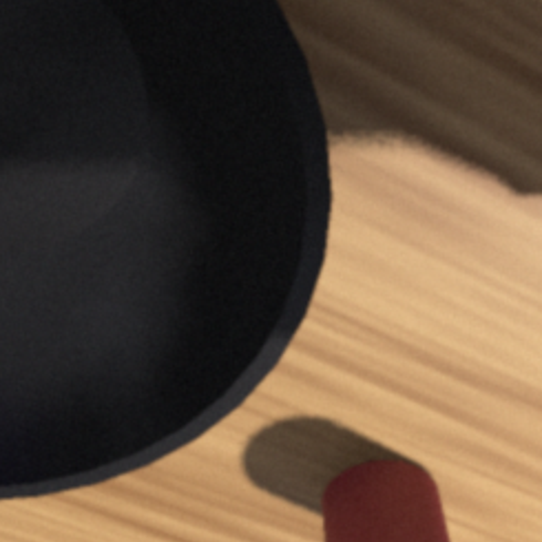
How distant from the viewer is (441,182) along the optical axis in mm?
133

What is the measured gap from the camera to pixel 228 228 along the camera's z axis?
0.385 ft

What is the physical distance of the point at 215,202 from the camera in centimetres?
11.8

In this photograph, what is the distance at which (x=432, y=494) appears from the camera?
0.170 meters

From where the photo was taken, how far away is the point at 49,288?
0.135 metres

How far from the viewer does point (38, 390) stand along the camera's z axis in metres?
0.133

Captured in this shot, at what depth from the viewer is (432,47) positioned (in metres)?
0.119
